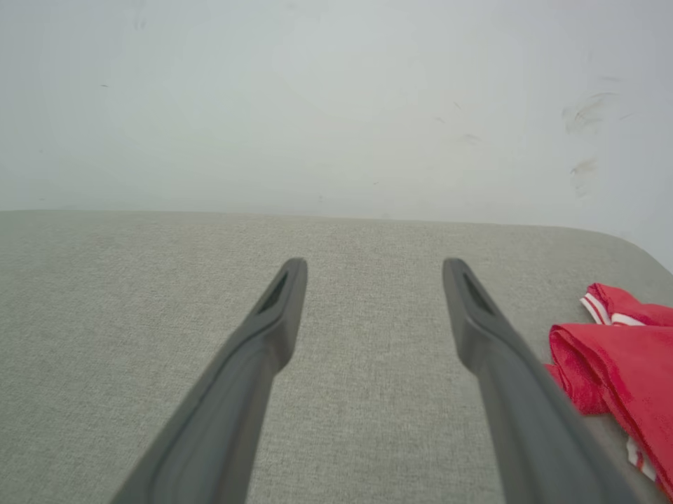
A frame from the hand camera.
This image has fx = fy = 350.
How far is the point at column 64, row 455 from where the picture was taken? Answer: The depth is 222 mm.
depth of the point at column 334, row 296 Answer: Close to 325 mm.
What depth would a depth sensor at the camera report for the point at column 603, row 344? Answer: Close to 218 mm.
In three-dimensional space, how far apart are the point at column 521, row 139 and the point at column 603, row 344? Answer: Just about 439 mm.
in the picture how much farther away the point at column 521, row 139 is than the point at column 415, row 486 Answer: Around 359 mm deeper.
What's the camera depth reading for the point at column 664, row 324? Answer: About 253 mm.
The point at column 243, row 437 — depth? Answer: The camera is 63 mm from the point at column 243, row 437.
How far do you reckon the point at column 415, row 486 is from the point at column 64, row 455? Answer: Close to 217 mm.
